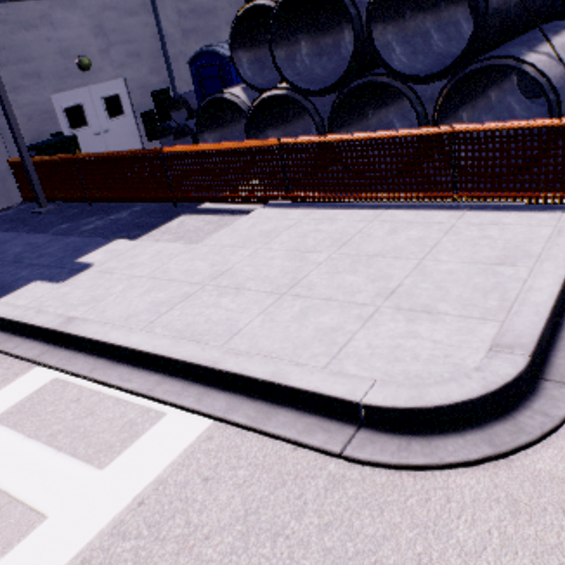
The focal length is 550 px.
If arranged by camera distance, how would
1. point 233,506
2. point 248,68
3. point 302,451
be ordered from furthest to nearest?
point 248,68 → point 302,451 → point 233,506

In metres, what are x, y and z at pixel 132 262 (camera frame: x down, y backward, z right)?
(-0.31, -8.76, -2.41)

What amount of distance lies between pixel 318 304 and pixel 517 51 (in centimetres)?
613

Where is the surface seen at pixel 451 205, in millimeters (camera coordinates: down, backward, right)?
(-1151, -8529, 2528)

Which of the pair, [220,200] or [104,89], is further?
[104,89]

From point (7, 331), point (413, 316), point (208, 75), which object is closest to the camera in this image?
point (413, 316)

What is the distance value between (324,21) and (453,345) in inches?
383

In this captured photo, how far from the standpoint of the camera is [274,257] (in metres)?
7.87

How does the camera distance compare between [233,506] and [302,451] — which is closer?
[233,506]

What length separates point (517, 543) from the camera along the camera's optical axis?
11.4 ft

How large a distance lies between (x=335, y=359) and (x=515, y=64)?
6.40 metres

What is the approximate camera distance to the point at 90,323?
686cm

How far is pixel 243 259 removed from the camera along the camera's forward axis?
8026mm

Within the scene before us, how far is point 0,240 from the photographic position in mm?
11618

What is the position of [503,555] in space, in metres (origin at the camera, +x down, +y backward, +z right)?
(1.67, -3.40, 1.34)

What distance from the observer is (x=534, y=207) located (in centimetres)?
786

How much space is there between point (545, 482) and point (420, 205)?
557 cm

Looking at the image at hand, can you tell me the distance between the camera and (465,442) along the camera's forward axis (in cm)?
422

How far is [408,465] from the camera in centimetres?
413

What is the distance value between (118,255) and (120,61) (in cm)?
1148

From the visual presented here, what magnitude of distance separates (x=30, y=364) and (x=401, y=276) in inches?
184

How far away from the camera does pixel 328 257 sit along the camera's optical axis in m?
7.52

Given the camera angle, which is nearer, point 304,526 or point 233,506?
point 304,526
